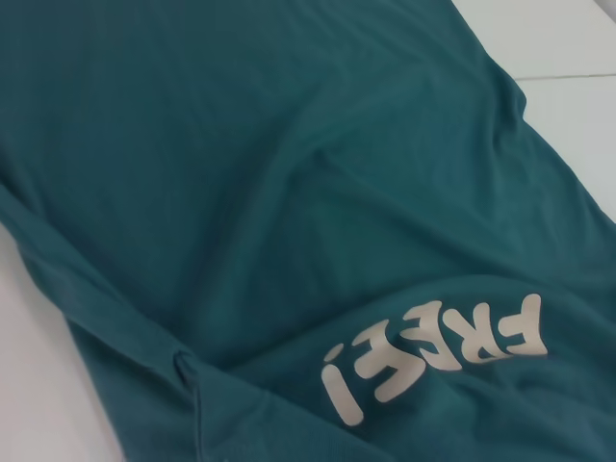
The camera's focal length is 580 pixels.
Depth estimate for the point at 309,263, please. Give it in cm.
36
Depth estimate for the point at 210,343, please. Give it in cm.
30
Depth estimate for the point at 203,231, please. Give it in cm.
35
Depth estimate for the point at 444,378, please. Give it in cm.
34
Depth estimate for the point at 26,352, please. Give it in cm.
28
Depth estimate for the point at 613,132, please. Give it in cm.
62
